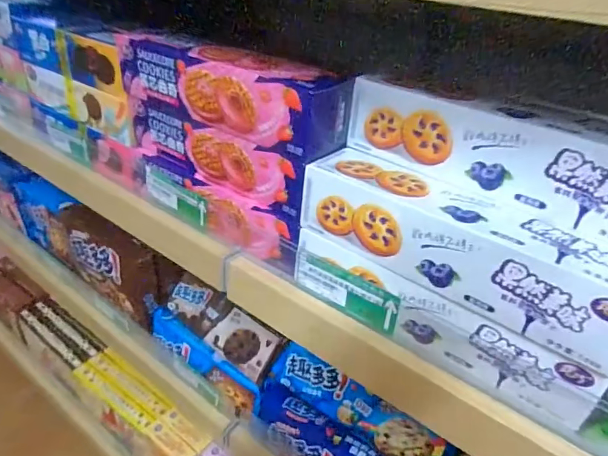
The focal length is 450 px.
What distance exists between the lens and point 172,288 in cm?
64.1

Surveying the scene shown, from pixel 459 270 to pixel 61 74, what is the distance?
486 millimetres

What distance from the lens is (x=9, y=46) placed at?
1.884 feet

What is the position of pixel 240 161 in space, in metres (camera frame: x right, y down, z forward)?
(-0.055, -0.058, 0.388)

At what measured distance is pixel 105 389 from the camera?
77.1cm

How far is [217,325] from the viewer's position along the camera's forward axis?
0.59m

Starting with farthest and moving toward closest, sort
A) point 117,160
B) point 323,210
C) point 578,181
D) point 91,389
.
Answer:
point 91,389 > point 117,160 > point 323,210 > point 578,181

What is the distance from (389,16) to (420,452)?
0.42 m

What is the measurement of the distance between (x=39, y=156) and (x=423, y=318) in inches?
21.94

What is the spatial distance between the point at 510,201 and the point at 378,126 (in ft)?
0.36

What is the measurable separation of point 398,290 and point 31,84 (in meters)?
0.54

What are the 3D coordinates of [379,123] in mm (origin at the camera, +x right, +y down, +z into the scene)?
(58, -80, 348)

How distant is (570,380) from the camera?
0.28m

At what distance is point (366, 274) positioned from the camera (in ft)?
1.13

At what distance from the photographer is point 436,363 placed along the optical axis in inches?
13.11

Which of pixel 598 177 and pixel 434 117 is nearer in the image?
pixel 598 177

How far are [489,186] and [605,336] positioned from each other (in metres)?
0.12

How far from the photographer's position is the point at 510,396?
1.010 feet

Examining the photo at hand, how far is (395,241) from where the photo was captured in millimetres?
314

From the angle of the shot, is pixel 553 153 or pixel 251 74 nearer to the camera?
pixel 553 153

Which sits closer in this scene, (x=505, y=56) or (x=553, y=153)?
(x=553, y=153)

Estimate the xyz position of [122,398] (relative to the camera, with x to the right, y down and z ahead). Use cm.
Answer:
(-31.3, 29.2, 75.6)

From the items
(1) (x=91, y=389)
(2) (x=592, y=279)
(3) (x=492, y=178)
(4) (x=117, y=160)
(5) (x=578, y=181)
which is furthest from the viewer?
(1) (x=91, y=389)
